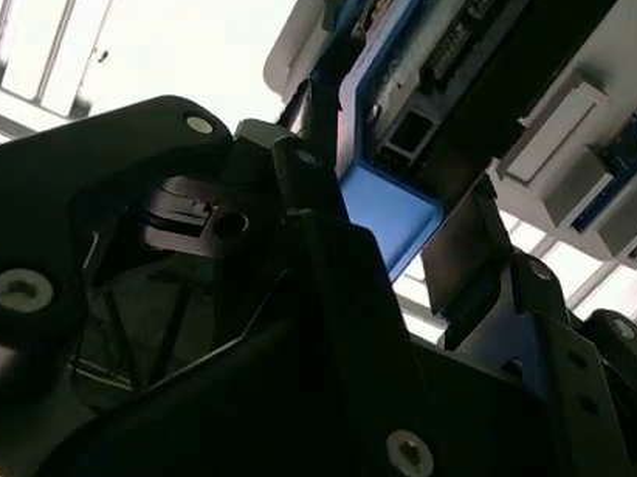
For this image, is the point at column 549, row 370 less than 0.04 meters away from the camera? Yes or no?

No.

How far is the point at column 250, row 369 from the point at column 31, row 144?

About 0.042 meters.

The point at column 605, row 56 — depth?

About 0.253 meters.

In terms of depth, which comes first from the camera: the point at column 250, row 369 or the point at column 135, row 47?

The point at column 250, row 369.

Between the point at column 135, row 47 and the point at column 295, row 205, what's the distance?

About 0.203 meters.

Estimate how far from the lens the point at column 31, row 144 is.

About 0.084 meters.

